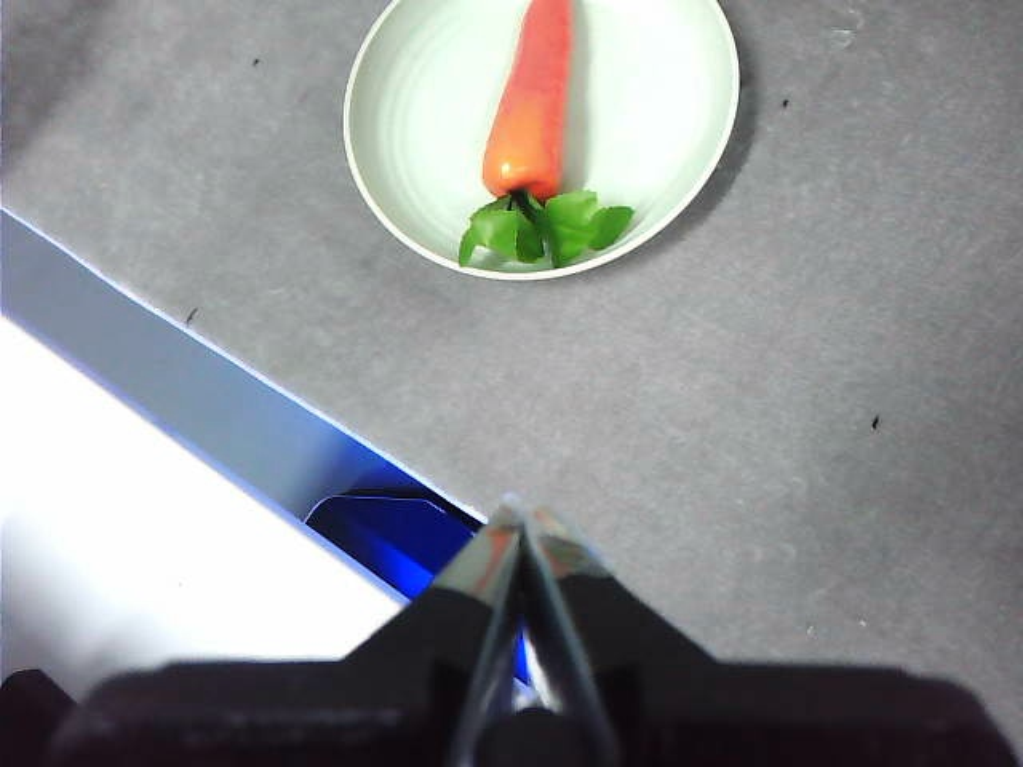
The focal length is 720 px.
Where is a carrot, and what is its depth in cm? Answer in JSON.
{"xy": [523, 144], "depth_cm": 33.8}
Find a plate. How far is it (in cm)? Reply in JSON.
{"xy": [656, 63], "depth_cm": 37.5}
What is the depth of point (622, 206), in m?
0.335
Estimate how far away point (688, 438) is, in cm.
33.0
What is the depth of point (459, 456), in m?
0.345
